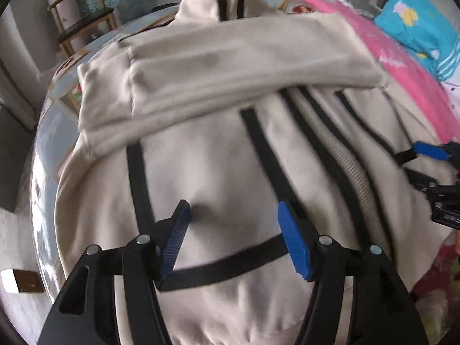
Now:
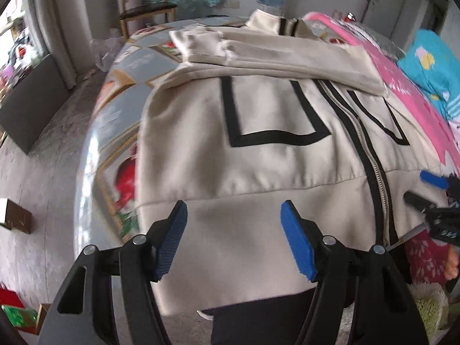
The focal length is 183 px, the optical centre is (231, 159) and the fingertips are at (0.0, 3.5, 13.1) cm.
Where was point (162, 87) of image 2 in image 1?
[61, 200]
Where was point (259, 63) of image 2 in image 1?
[183, 96]
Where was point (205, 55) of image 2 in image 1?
[101, 113]
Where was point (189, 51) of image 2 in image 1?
[85, 108]
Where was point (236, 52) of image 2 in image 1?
[147, 84]
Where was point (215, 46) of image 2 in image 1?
[120, 81]
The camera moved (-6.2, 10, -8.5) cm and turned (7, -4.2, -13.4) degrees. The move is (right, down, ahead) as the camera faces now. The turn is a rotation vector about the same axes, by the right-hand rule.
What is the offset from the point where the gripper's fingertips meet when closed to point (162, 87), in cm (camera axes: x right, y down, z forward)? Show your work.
Match in image 1: (61, 200)
Lens distortion: too large to triangulate
Depth by eye ≈ 19.8 cm
Right of the camera ≈ -8.4 cm
Down from the camera ≈ -8.8 cm
Offset = (right, down, depth) - fingertips = (-8.4, -8.8, 19.8) - (0.0, 3.5, 13.1) = (-8.4, -12.3, 6.7) cm
Between the fingers? no
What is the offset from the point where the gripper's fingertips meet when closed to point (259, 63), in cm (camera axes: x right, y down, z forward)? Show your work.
Match in image 1: (183, 96)
Lens distortion: too large to triangulate
Depth by eye ≈ 24.4 cm
Right of the camera ≈ 4.2 cm
Down from the camera ≈ -14.5 cm
Offset = (right, down, depth) - fingertips = (4.2, -14.5, 24.4) - (0.0, 3.5, 13.1) = (4.2, -18.0, 11.3) cm
Between the fingers? no
